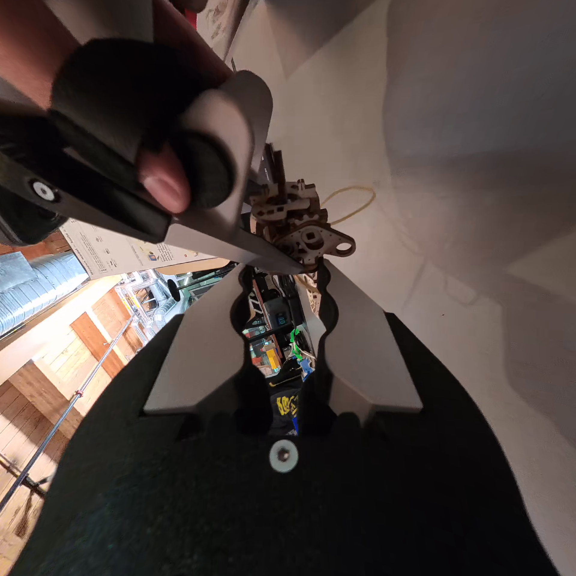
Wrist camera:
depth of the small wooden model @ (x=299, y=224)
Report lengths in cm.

That's 12.0 centimeters.

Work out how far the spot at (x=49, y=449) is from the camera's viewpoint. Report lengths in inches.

Roughly 108.2 inches from the viewpoint.

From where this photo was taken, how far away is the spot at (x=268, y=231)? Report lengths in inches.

5.0 inches or so.

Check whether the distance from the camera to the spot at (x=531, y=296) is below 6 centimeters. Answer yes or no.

No.

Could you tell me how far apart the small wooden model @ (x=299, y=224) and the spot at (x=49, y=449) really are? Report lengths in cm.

Roughly 421.7 centimeters in a straight line.

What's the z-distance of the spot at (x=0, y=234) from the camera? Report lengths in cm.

Estimated at 13.2 centimeters.

